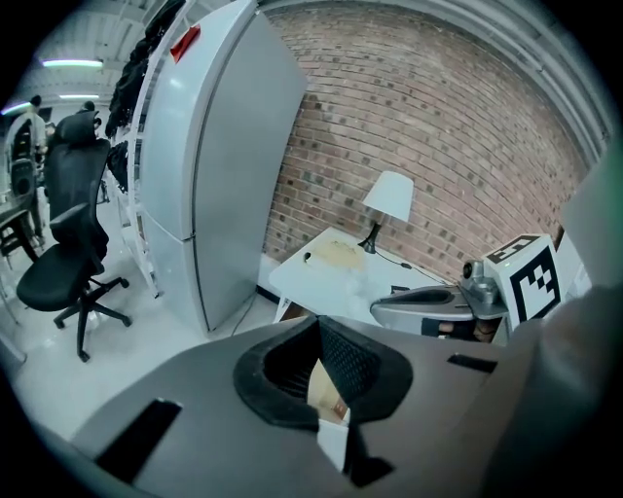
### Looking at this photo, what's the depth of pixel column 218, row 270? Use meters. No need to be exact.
0.63m

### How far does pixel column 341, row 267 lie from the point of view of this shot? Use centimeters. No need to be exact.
37cm

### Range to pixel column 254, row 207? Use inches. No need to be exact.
28in

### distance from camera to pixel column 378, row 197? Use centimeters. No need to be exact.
55cm

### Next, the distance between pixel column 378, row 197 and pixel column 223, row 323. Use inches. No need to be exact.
45in

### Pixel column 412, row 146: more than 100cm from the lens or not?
No

